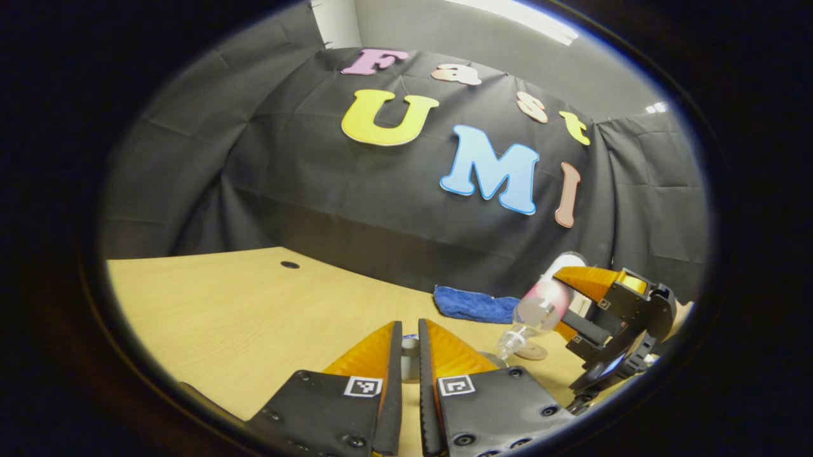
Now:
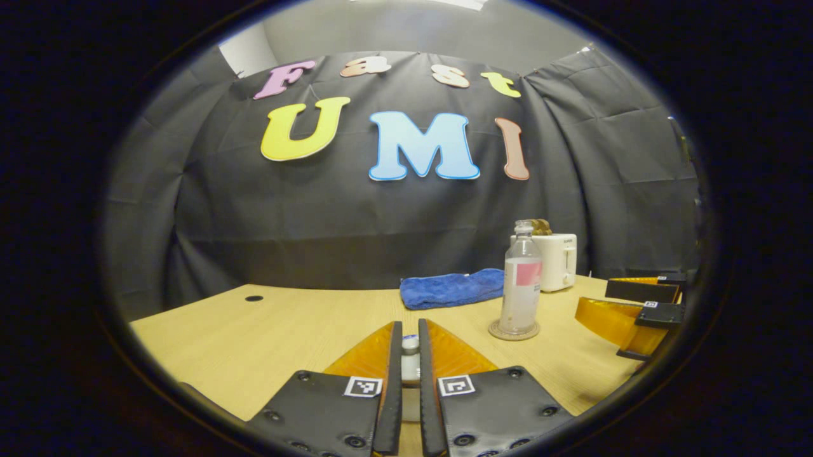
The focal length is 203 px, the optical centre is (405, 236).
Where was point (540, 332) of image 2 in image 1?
[546, 357]
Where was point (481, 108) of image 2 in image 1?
[553, 148]
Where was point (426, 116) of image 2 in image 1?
[503, 142]
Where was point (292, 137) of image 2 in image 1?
[376, 122]
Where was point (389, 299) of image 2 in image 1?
[423, 301]
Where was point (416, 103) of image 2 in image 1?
[497, 126]
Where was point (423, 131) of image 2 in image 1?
[498, 156]
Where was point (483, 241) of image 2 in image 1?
[515, 271]
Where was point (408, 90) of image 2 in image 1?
[492, 110]
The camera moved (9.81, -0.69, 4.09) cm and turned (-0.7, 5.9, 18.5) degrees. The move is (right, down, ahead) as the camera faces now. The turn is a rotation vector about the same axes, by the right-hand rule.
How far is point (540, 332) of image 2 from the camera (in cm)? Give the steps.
Same point in image 1: (546, 357)
Lens distortion: too large to triangulate
Depth ≈ 25.6 cm
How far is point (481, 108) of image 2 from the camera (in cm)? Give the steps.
Same point in image 1: (553, 148)
Lens distortion: too large to triangulate
Depth ≈ 71.2 cm
